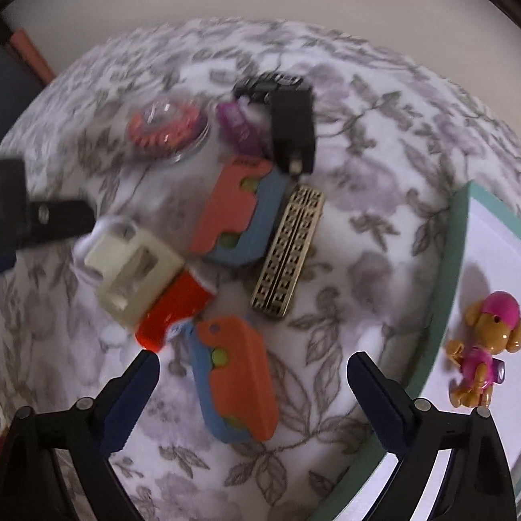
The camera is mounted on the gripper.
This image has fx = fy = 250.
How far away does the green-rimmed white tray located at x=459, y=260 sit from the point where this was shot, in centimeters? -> 10.5 cm
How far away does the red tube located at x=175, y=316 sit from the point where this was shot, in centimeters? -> 12.7 cm
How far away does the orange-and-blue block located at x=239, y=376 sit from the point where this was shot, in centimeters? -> 11.8 cm
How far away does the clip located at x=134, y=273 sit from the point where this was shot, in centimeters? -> 13.1 cm
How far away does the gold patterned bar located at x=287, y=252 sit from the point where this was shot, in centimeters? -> 13.4 cm
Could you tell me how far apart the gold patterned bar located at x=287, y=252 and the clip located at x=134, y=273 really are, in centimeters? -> 8.8 cm
